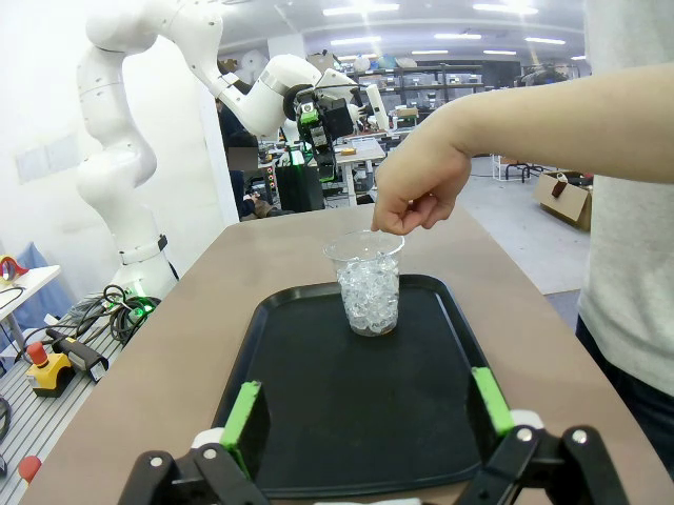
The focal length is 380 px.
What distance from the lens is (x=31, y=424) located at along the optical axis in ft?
1.632

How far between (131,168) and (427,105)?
5453 mm

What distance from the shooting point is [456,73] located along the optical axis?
520.2 cm

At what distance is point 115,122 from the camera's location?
70.3cm

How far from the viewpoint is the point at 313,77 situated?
672mm

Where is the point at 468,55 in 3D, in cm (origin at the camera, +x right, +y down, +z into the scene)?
(214.6, -325.5, 508.9)

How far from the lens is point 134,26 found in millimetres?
584

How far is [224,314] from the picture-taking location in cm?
53.4

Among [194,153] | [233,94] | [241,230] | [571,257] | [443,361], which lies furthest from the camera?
[571,257]

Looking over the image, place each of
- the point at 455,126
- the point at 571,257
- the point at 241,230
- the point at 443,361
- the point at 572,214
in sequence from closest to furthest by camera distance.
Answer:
the point at 455,126
the point at 443,361
the point at 241,230
the point at 571,257
the point at 572,214

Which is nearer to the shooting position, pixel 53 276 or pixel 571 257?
pixel 53 276

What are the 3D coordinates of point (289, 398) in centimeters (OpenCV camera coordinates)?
(-3.9, 12.8, 35.1)

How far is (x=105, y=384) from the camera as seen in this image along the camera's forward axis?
1.338ft

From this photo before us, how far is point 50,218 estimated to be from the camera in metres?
1.985

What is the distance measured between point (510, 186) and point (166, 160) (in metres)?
3.821

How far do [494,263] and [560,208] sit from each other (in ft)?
9.939

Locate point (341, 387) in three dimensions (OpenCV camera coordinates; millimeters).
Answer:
(11, 118, 355)

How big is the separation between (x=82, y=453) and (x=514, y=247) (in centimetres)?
291.8

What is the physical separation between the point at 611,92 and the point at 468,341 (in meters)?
0.274

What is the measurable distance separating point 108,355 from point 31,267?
168.0 centimetres

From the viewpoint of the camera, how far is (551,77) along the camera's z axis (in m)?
3.348

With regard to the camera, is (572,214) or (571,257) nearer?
(571,257)

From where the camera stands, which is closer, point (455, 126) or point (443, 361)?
point (455, 126)
